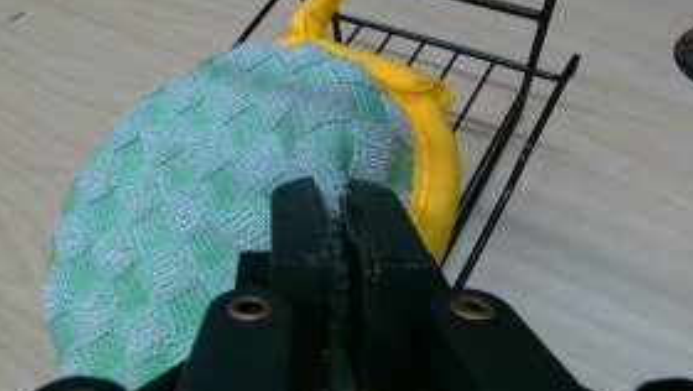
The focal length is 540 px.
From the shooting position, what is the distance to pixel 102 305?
0.124 metres

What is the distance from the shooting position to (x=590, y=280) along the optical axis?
23.6 cm

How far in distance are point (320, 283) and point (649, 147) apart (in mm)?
238

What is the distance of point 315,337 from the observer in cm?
7.9

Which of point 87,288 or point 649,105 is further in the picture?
point 649,105

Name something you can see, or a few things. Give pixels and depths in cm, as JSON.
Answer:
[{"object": "round green-checked pot holder", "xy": [216, 216], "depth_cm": 12.2}]

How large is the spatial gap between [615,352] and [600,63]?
0.494 ft

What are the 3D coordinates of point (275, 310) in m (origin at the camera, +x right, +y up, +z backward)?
(-0.009, -0.015, -0.070)

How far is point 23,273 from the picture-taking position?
267 mm

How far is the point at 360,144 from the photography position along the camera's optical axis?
0.399 ft

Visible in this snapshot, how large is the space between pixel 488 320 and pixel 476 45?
0.264 m

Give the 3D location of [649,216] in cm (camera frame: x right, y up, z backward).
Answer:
(12.9, -0.9, -24.8)

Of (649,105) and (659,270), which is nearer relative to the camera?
(659,270)

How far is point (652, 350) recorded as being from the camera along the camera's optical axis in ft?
0.724

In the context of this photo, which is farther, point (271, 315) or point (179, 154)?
point (179, 154)

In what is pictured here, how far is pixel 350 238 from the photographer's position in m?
0.092

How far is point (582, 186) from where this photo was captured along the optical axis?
0.259 meters

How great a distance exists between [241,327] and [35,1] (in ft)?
1.406
